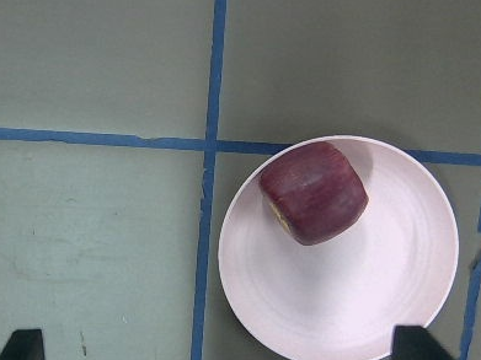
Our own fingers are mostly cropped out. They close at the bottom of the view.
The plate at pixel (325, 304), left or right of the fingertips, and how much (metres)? Right 0.113 metres.
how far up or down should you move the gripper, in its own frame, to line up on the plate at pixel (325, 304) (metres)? Down 0.119 metres.
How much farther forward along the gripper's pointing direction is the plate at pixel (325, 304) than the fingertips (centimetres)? ~32.9 centimetres.
